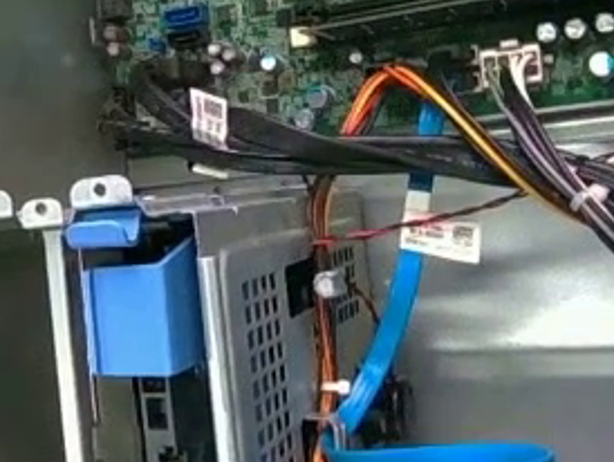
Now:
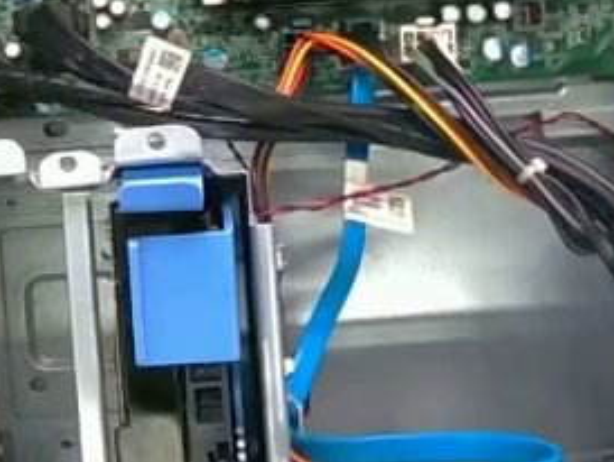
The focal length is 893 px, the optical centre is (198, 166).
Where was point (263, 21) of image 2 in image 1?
[356, 56]
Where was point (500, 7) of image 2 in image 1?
[603, 20]
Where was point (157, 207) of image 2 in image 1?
[98, 244]
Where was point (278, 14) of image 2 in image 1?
[376, 47]
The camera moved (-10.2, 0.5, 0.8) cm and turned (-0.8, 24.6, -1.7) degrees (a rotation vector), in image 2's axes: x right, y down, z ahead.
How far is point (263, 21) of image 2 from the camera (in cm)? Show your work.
Same point in image 1: (356, 56)
Lens distortion: small
Without the rotation = (356, 56) rotated by (0.8, -24.6, 1.7) degrees = (-31, 40)
Parallax in x = -31 - 263 = -294 px
Pixels from centre = -31 - 198 = -229 px
Depth = (focal length * move right - pixels from centre * move ahead) / parallax = (893 * (-10.2) - (-229) * 0.8) / (-294) = (-9108.6 - (-183.2)) / (-294) = -8925.4 / (-294) = 30.4 cm
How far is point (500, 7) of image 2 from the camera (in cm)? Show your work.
Same point in image 1: (603, 20)
Lens distortion: small
Without the rotation = (603, 20) rotated by (0.8, -24.6, 1.7) degrees = (199, 26)
Parallax in x = 199 - 500 = -301 px
Pixels from centre = 199 - 198 = 1 px
Depth = (focal length * move right - pixels from centre * move ahead) / parallax = (893 * (-10.2) - 1 * 0.8) / (-301) = (-9108.6 - 0.8) / (-301) = -9109.4 / (-301) = 30.3 cm
